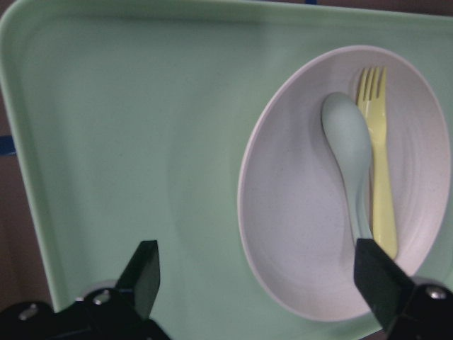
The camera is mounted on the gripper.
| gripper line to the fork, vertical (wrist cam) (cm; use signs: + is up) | 7.9 |
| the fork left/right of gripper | right |
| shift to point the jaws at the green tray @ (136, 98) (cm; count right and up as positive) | -6.9, 7.1 |
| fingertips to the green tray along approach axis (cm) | 4.9 |
